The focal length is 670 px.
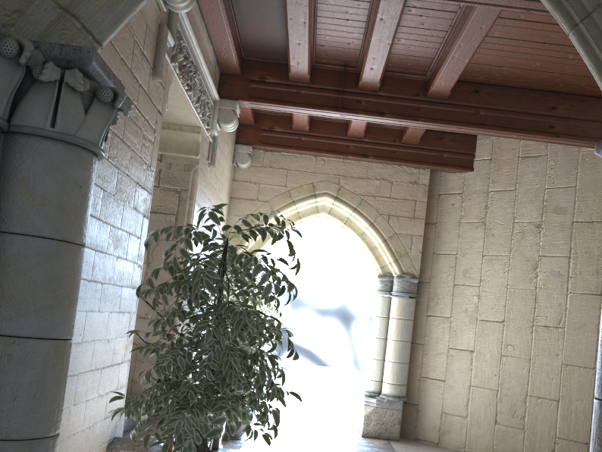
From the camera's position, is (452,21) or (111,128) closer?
(111,128)

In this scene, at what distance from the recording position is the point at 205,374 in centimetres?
268

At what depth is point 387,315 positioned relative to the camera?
286 inches

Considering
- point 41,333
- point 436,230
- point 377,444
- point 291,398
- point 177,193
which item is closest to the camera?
point 41,333

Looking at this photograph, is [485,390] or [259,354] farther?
[485,390]

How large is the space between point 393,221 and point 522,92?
205 cm

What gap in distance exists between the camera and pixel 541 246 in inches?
255

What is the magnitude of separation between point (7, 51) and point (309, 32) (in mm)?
3525

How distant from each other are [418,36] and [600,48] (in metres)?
3.52

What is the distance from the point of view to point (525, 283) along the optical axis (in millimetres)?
6531

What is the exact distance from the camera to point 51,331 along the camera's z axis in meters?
1.57

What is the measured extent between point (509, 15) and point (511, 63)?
80 centimetres

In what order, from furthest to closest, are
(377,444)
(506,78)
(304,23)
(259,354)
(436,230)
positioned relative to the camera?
1. (436,230)
2. (377,444)
3. (506,78)
4. (304,23)
5. (259,354)

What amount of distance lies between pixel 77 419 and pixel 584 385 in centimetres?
468

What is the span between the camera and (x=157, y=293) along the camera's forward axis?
277 cm

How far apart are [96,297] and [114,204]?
45 centimetres

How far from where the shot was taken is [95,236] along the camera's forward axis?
297cm

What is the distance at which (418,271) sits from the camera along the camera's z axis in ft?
23.6

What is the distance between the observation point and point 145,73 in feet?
11.6

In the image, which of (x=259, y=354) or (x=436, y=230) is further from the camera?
(x=436, y=230)

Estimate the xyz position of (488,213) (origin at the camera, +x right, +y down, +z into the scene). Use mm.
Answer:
(1955, -129, 6976)

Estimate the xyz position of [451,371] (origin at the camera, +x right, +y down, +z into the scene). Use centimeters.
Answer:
(158, 153, 693)

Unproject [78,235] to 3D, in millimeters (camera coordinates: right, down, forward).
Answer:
(-539, 24, 1644)
